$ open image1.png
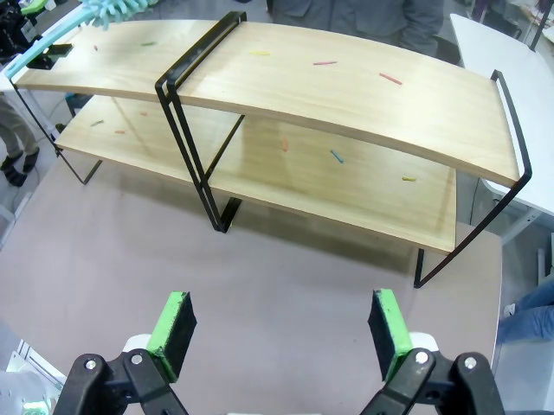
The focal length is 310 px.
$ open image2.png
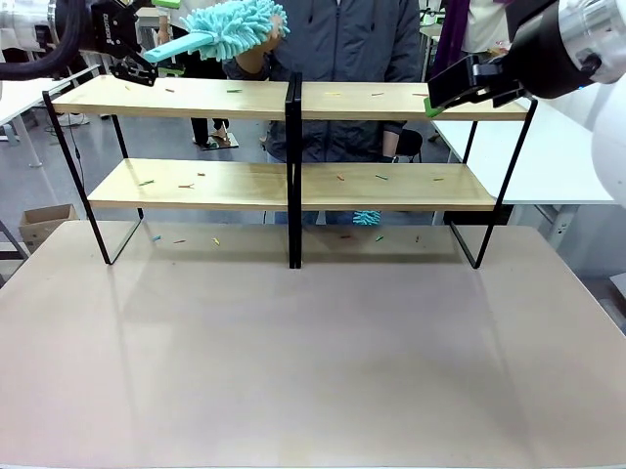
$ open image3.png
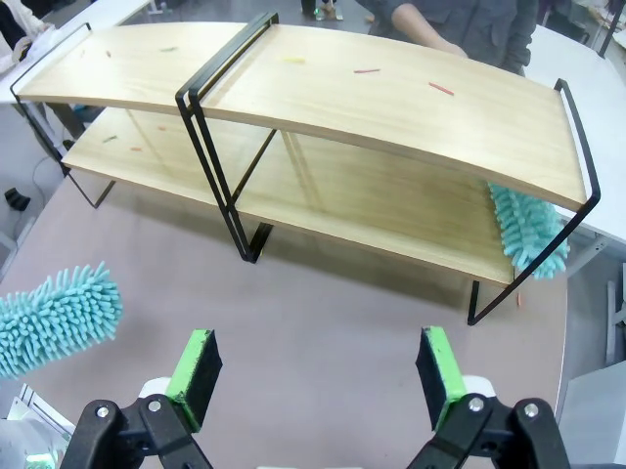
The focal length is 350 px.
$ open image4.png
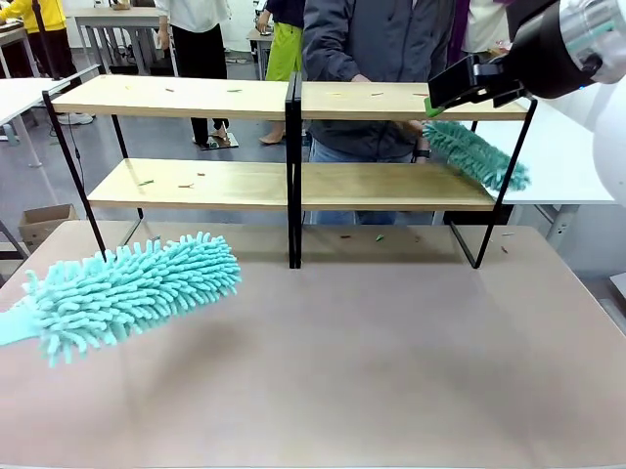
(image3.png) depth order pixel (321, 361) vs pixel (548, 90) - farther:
pixel (321, 361)
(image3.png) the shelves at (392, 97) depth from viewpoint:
13.0 inches
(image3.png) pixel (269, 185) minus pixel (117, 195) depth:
-8.3 inches
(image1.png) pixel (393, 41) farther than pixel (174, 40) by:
12.0 inches
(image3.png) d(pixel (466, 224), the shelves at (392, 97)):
8.8 inches
